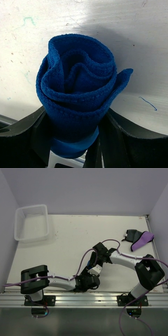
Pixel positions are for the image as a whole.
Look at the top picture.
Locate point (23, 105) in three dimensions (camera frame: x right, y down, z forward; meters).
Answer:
(-0.121, 0.042, 0.283)

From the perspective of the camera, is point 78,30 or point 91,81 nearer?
point 91,81

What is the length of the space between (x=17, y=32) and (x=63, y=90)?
109 mm

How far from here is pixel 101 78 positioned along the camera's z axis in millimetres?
98

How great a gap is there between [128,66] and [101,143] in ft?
0.238

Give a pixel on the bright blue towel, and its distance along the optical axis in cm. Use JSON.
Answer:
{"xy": [78, 91], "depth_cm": 10.4}

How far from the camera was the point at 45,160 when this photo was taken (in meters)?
0.101

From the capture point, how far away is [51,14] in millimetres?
133

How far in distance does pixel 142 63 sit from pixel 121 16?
4.3 centimetres

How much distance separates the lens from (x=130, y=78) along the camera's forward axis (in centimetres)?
14.3

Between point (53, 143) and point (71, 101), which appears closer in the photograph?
point (71, 101)

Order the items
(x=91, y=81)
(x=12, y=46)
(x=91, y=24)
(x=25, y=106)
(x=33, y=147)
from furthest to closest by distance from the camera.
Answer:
1. (x=25, y=106)
2. (x=12, y=46)
3. (x=91, y=24)
4. (x=91, y=81)
5. (x=33, y=147)

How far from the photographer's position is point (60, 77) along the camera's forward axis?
96 millimetres

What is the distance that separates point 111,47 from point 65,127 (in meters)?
0.079

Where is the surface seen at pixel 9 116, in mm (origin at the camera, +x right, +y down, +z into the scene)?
(-189, 81, 356)

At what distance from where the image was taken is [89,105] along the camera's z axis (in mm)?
90

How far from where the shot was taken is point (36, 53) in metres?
0.173

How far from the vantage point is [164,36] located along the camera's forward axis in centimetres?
10.9
